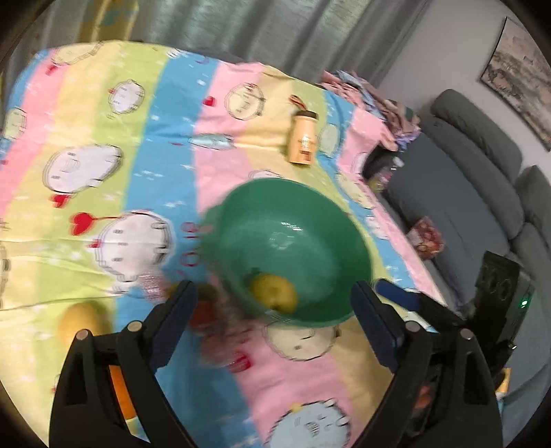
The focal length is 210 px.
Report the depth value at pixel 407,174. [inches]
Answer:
Approximately 26.1 inches.
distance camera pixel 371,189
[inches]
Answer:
Depth: 28.8 inches.
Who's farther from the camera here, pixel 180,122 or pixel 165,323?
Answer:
Pixel 180,122 is further.
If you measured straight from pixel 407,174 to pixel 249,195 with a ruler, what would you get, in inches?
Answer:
It comes to 26.1 inches.
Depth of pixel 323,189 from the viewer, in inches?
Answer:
Its depth is about 20.1 inches.
